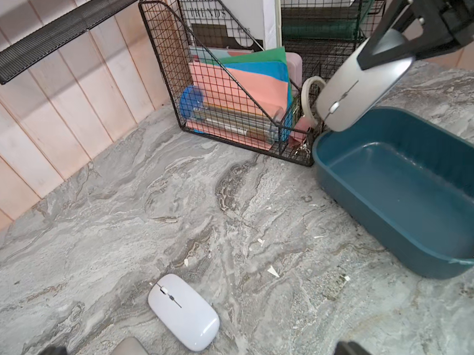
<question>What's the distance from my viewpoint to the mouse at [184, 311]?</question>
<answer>Depth: 36.7 centimeters.</answer>
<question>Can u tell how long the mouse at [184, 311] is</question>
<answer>Maybe 10.8 centimeters.</answer>
